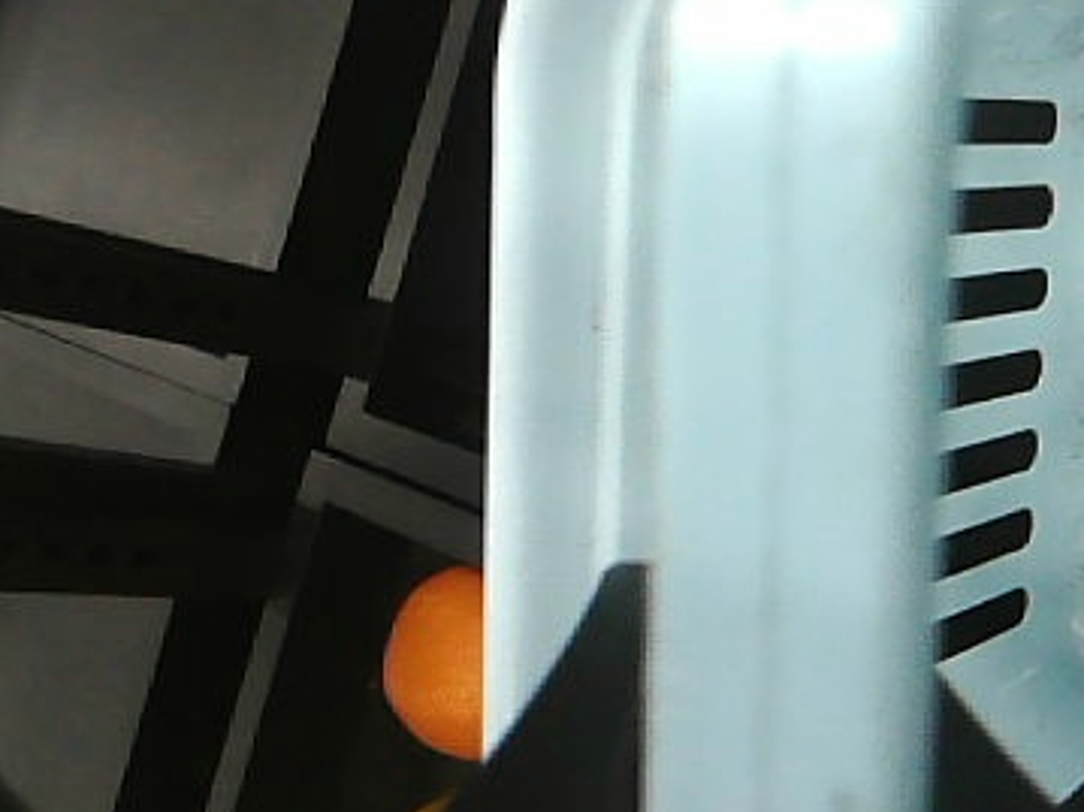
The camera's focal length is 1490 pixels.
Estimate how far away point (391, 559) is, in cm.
83.9
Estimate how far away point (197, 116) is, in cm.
108.1
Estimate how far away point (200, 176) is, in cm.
106.1
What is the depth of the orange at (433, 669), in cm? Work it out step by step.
Real size ≈ 7.9 cm
Edges: (433, 578), (433, 747)
Apparent size = 747 - 578 = 169 px
Depth = focal length · real size / apparent size = 1490 · 7.9 / 169 = 69.7 cm
